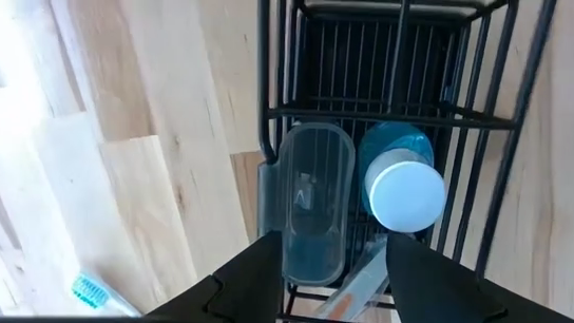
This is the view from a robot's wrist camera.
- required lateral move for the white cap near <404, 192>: right
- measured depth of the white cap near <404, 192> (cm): 10
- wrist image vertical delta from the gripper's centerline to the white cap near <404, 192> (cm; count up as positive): 2
